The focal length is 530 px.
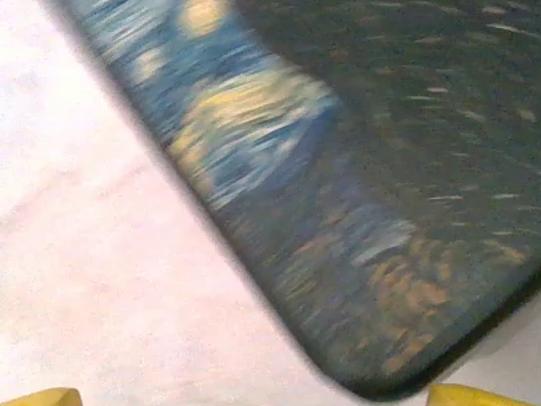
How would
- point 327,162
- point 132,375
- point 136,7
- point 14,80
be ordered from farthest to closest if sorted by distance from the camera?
point 14,80 → point 132,375 → point 136,7 → point 327,162

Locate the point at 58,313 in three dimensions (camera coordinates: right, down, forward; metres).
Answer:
(-0.115, 0.059, 0.276)

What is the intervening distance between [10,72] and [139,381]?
0.228 metres

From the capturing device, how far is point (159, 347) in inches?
9.18

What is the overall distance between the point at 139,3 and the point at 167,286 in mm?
130

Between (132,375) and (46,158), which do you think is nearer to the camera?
(132,375)

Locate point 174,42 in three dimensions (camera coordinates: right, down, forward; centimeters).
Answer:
(-2.5, -4.2, 13.8)

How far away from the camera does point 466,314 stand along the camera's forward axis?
9.5 cm

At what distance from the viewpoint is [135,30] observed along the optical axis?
0.479ft

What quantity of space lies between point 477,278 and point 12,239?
29.0cm

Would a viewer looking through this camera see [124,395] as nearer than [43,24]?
Yes

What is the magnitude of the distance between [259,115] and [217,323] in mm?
121

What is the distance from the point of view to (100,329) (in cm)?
25.6

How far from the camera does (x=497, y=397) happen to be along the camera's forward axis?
0.084m

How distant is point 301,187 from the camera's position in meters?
0.115

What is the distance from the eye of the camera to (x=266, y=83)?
12.3 cm

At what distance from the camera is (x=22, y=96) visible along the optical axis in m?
0.328

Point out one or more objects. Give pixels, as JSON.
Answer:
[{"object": "box", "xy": [397, 123]}]
